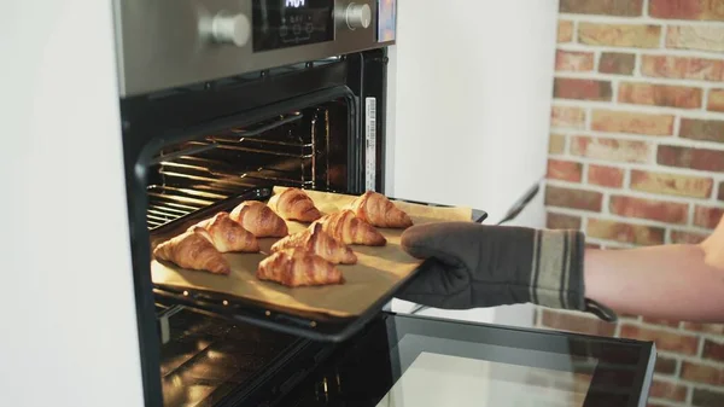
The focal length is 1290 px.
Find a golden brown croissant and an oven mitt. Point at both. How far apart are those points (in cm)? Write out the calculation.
Golden brown croissant: at (319, 245), depth ≈ 184.8 cm
Oven mitt: at (496, 268), depth ≈ 189.7 cm
Offset in the image plane ≈ 26.1 cm
Depth offset = 189.7 − 184.8 = 4.9 cm
Distance = √(offset in the image plane² + depth offset²) = √(26.1² + 4.9²) = 26.6 cm
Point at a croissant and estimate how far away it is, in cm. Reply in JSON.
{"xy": [298, 269], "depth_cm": 174.3}
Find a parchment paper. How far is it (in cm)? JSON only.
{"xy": [317, 298], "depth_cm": 172.4}
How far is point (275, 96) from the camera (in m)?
1.847
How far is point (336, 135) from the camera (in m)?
2.106
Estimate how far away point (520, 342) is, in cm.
199.2
